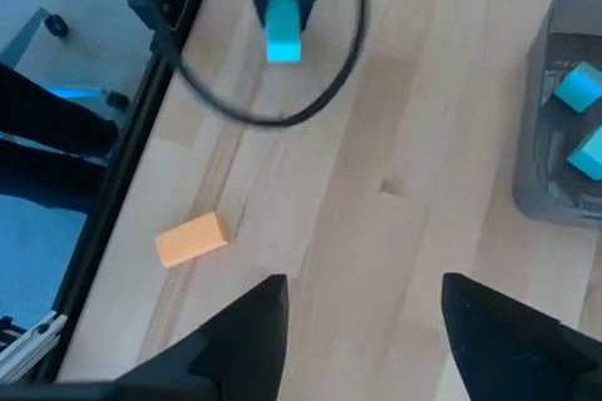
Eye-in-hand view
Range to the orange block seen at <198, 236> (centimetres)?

37.0 cm

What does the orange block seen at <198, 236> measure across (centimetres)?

3.2 cm

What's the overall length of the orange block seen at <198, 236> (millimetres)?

68 mm

